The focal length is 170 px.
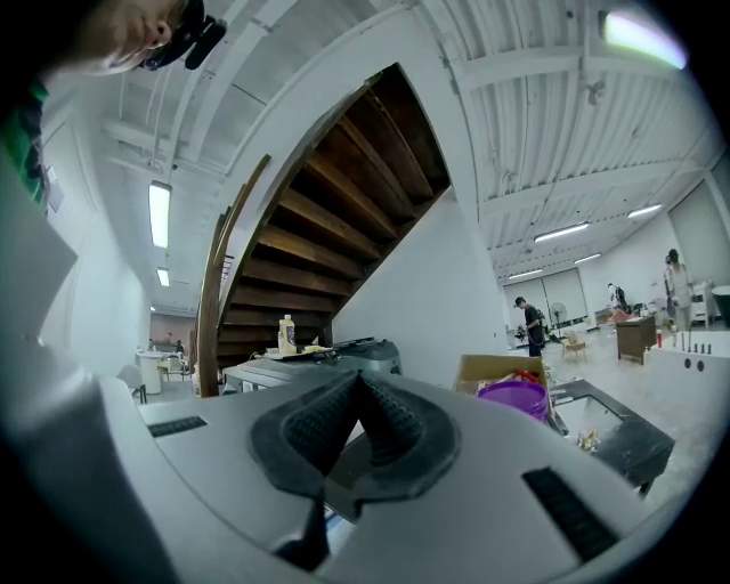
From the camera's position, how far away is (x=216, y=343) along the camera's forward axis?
3.907ft

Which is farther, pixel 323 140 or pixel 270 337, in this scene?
pixel 270 337

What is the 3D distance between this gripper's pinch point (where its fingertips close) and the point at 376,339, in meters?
1.746

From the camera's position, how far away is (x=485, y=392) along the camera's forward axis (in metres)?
0.330

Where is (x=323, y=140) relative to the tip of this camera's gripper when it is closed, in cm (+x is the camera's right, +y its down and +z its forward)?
(-22.0, -92.1, 71.6)

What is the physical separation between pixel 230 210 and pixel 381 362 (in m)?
1.783

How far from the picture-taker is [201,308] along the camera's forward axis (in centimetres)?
115.9

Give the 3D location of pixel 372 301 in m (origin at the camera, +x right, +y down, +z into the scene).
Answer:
(0.113, 0.146, 1.875)

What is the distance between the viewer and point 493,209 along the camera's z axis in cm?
187.3

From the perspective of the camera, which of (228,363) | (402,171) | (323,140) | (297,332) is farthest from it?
(297,332)

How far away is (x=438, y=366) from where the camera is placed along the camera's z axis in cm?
140.6

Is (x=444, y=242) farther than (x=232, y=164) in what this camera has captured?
Yes

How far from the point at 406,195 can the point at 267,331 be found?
2.055 meters

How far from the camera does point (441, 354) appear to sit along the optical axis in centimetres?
141.1

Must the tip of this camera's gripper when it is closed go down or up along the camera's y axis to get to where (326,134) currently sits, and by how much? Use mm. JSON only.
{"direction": "up", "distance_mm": 936}

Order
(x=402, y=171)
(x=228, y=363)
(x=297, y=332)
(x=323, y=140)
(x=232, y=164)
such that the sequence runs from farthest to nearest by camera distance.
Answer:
1. (x=297, y=332)
2. (x=228, y=363)
3. (x=402, y=171)
4. (x=232, y=164)
5. (x=323, y=140)

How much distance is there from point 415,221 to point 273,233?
1.349 meters

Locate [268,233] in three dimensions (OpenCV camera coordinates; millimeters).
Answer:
(-625, -369, 1048)

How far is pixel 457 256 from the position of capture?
4.842ft

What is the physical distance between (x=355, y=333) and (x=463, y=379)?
122.7 centimetres

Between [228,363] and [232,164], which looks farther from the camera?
[228,363]

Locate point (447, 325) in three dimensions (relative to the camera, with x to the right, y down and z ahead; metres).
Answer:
(0.763, 0.333, 1.430)

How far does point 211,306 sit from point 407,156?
204.2 centimetres

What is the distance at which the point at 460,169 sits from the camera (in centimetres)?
119.8

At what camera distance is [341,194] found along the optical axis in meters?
1.092

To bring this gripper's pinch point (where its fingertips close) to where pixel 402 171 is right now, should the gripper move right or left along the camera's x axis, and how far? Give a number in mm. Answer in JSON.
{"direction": "right", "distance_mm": 342}

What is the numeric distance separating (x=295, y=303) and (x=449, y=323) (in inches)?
58.59
